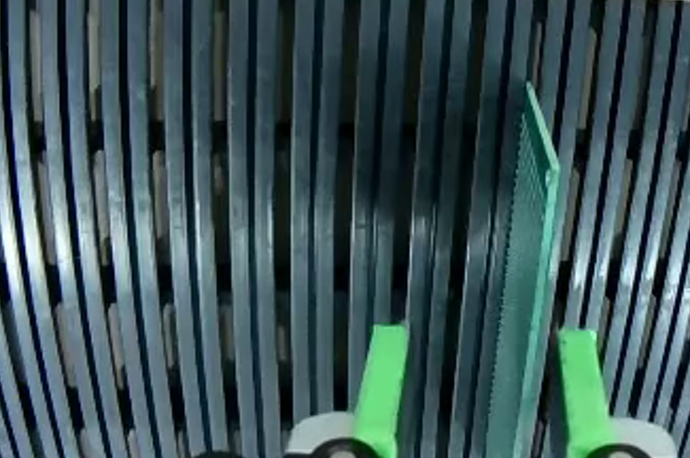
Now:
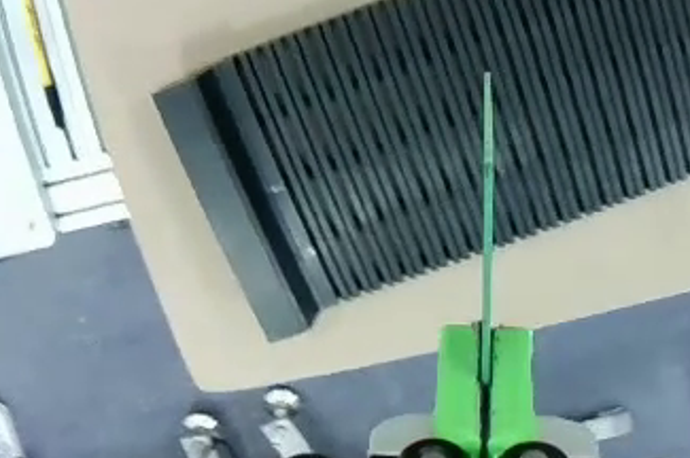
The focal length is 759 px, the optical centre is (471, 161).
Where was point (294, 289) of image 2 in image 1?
out of view
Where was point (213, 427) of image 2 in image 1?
out of view
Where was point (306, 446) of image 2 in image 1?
out of view
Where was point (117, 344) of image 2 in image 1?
out of view
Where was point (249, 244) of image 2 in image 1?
out of view
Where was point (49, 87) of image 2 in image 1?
out of view
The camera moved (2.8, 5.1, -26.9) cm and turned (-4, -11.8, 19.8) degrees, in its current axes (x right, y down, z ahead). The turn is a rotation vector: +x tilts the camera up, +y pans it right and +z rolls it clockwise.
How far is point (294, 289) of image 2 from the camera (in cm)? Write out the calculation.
In image 1: out of view, so can't triangulate
Depth by eye ≈ 48.2 cm
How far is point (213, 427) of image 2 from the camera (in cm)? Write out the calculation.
In image 1: out of view, so can't triangulate
Depth by eye ≈ 155.9 cm
